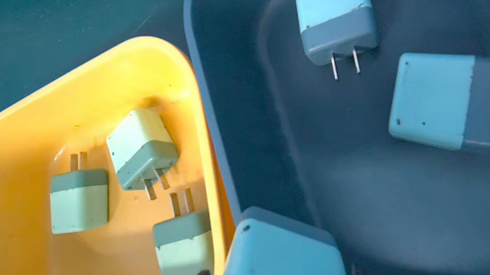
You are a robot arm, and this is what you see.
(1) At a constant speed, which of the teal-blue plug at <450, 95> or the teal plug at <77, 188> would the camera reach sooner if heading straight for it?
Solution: the teal-blue plug
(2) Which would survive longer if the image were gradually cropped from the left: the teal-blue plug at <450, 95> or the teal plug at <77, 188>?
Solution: the teal-blue plug
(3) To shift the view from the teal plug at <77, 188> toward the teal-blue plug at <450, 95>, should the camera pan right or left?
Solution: right
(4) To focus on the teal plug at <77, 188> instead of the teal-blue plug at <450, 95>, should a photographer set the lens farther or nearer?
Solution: farther
